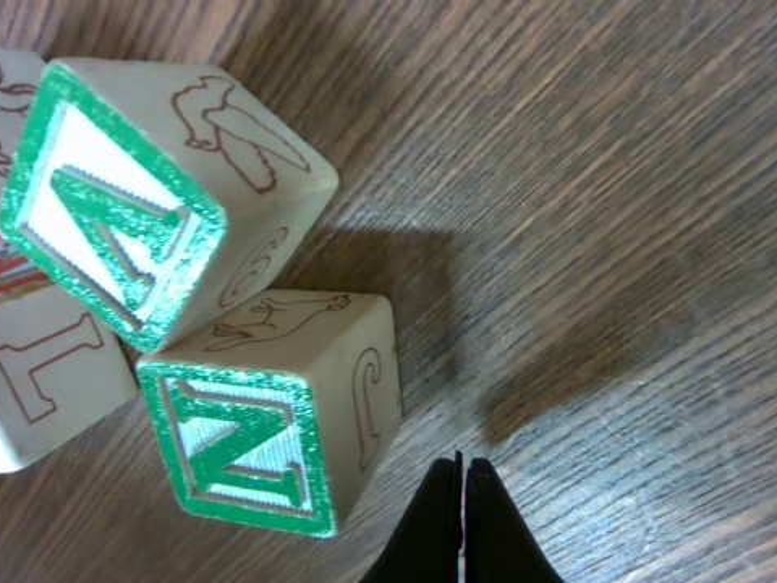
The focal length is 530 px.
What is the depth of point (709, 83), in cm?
7.2
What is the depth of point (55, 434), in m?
0.10
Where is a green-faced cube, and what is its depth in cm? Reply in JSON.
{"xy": [167, 193], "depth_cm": 6.5}
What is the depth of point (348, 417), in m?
0.08
